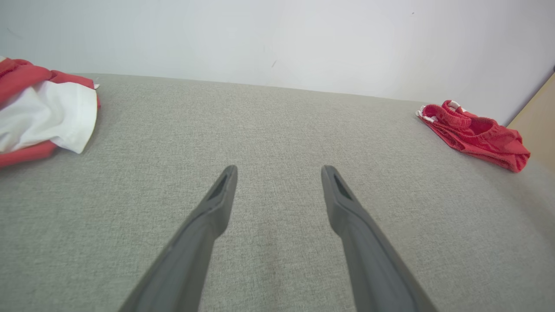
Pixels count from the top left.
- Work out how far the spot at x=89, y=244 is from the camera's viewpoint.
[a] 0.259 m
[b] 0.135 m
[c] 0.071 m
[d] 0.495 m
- [b] 0.135 m
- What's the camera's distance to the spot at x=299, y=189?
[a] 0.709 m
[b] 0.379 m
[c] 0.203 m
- [c] 0.203 m
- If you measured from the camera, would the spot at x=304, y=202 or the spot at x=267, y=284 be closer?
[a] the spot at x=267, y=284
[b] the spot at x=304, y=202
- [a] the spot at x=267, y=284
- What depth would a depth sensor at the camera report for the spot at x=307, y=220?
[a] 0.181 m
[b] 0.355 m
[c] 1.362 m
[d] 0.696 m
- [a] 0.181 m
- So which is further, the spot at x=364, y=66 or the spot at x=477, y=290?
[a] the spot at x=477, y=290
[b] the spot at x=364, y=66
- [b] the spot at x=364, y=66
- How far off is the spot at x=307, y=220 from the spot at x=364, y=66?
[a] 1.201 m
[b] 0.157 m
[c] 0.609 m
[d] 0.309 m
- [c] 0.609 m
